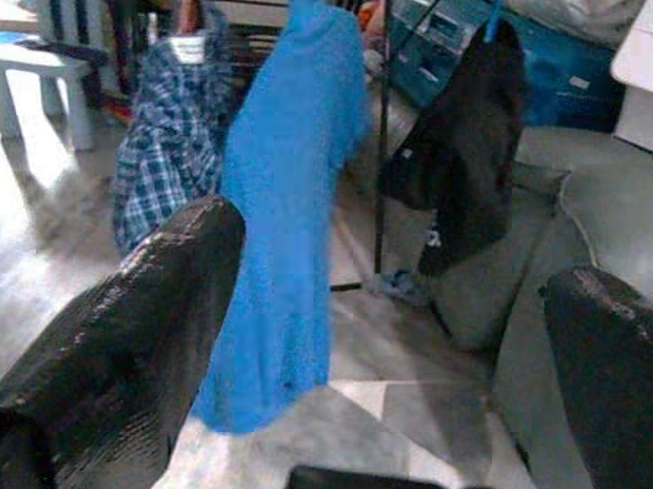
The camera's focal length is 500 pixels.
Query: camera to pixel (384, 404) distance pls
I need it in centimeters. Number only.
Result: 103.2
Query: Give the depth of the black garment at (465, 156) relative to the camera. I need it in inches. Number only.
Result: 24.2
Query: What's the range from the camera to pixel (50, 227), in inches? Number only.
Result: 53.9
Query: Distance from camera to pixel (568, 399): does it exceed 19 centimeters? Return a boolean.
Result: False
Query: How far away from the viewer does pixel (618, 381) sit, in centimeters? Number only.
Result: 7.5
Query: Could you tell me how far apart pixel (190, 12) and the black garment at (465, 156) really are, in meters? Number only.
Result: 0.347
